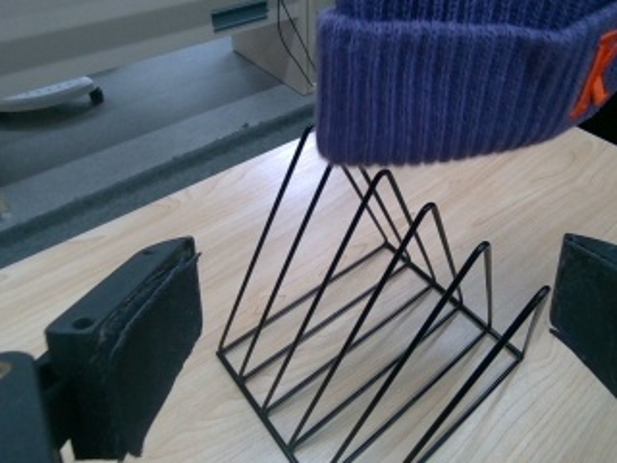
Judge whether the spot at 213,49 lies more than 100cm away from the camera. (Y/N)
Y
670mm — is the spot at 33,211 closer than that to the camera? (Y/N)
N
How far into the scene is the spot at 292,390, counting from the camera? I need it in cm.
~32cm
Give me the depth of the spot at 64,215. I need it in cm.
~128cm
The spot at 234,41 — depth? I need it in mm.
~2010mm
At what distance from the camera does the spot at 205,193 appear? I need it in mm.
~472mm
